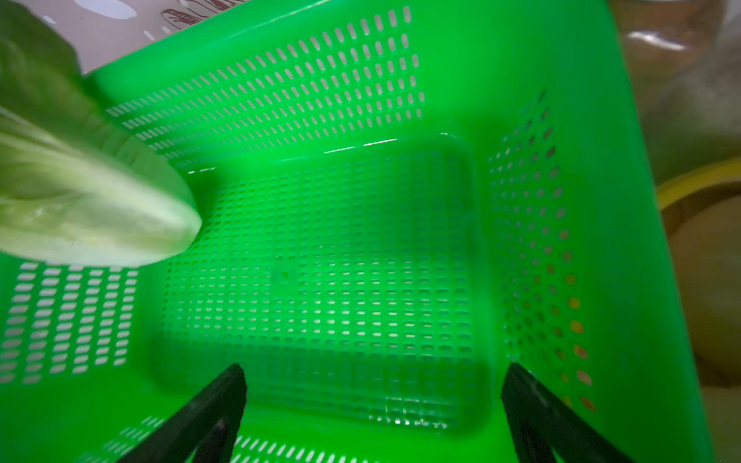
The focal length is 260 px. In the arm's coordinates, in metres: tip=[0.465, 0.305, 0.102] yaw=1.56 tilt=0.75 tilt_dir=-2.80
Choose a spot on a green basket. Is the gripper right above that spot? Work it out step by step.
Green basket: pixel (281, 99)
Spot straight below the gripper: (412, 339)
Error right in the picture ≈ -0.075 m
Error up in the picture ≈ 0.146 m
Picture right, in the arm's axes = (cos(yaw), sin(yaw)) = (cos(1.56), sin(1.56)) = (0.011, 1.000)
Picture up, in the arm's axes = (-sin(yaw), cos(yaw)) = (-1.000, 0.011)
Move = error right × picture right + error up × picture up = -0.075 × (0.011, 1.000) + 0.146 × (-1.000, 0.011) = (-0.147, -0.073) m
Target = tip + move = (0.465, 0.305) + (-0.147, -0.073) = (0.318, 0.232) m
Distance to move = √((-0.147)² + (-0.073)²) = 0.164 m
Lined up (within 0.02 m)? 0.164 ≥ 0.02, so no
